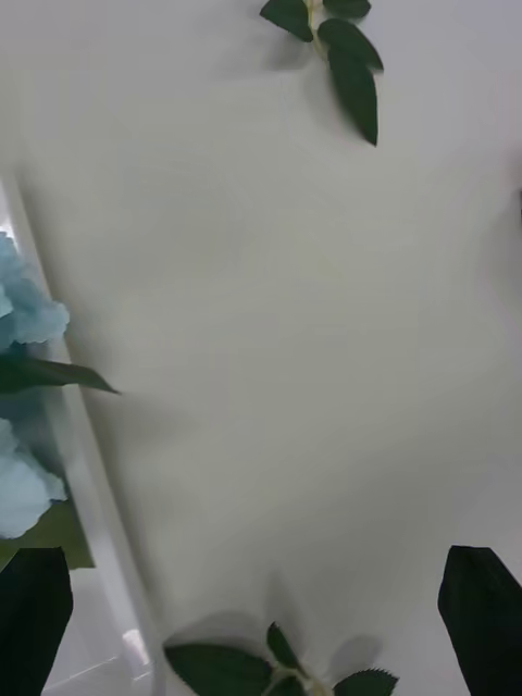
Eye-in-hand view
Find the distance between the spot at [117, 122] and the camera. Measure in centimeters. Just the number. 29.7
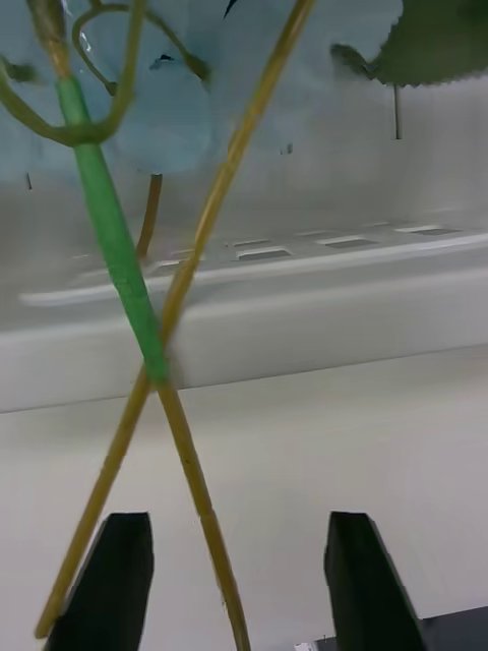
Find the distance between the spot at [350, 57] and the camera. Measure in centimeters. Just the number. 16.4
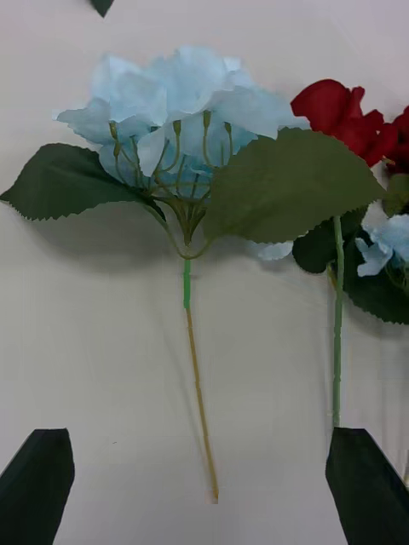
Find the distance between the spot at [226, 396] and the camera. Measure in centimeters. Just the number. 24.8
